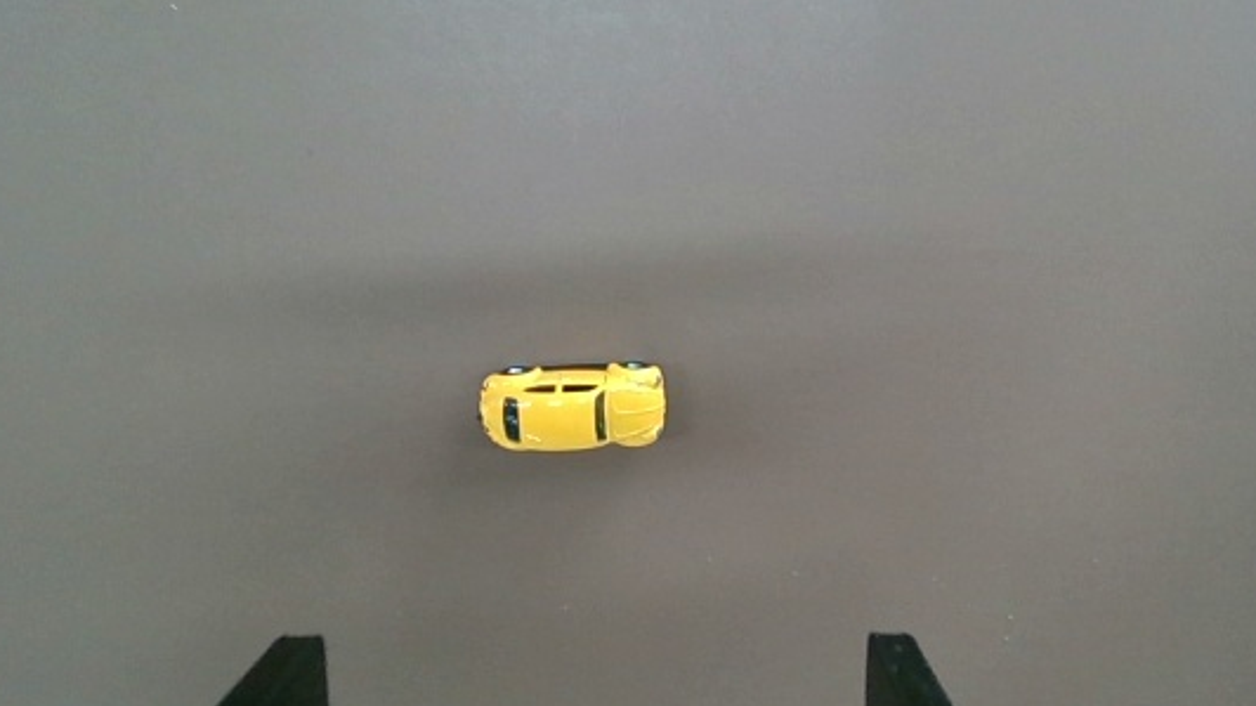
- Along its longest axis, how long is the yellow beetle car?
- 10.4 cm or so.
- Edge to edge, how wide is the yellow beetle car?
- It's about 4.8 cm across.
